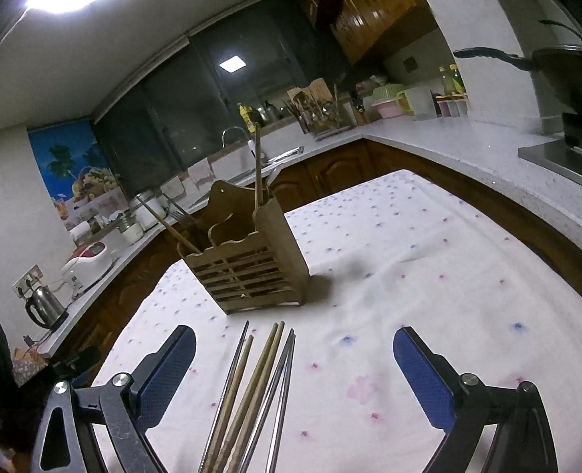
The point at (x=183, y=163) lies at roughly 2.1 m from the camera.
The distance separating the point at (x=357, y=367) and the point at (x=327, y=172) is roughly 1.2 m.
Seen from the camera, the point at (x=357, y=367) lies at a depth of 0.2 m.
The point at (x=170, y=255) lies at roughly 1.6 m from the camera.
